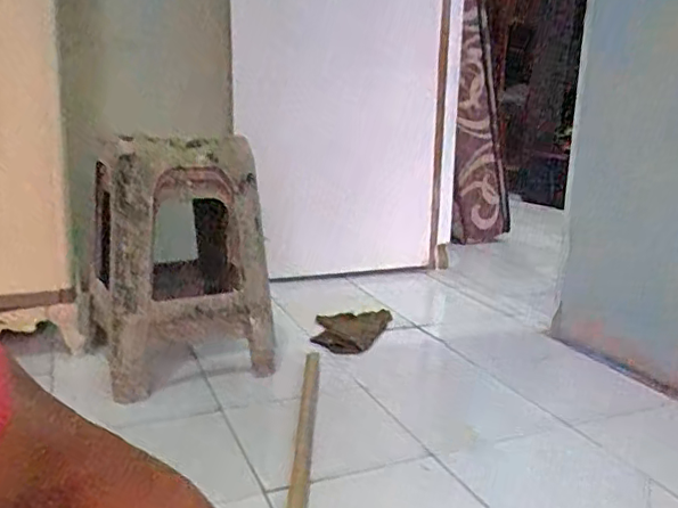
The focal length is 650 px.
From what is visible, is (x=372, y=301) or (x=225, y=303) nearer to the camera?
(x=225, y=303)

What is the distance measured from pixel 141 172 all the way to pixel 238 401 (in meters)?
0.518

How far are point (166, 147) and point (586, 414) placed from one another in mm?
1049

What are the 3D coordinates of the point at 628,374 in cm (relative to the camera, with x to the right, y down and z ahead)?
(70.4, 29.3, 155.7)

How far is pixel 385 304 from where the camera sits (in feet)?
6.960

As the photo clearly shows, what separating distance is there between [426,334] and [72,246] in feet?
3.112

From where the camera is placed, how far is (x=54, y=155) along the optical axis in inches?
59.79

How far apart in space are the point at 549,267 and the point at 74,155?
5.909 ft

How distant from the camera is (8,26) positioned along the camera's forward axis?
1.474m

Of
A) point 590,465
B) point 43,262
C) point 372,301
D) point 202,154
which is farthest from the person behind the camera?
point 372,301

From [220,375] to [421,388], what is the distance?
46.5 centimetres

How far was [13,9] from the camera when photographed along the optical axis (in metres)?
1.466

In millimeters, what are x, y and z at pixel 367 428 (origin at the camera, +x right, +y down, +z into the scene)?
(57, 349, 1301)

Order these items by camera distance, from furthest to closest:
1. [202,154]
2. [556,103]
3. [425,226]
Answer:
[425,226] → [556,103] → [202,154]

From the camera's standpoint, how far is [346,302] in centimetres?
215.2

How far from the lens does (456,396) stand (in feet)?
4.983

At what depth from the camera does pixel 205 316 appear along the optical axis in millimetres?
1450

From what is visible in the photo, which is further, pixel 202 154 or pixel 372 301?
pixel 372 301

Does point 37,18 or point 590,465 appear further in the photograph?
point 37,18

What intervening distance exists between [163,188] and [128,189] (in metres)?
0.084

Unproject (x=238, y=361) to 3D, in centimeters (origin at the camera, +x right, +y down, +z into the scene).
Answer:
(-22.8, 24.6, 149.9)

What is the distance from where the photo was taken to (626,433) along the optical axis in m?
1.297

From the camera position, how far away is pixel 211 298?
4.642 ft
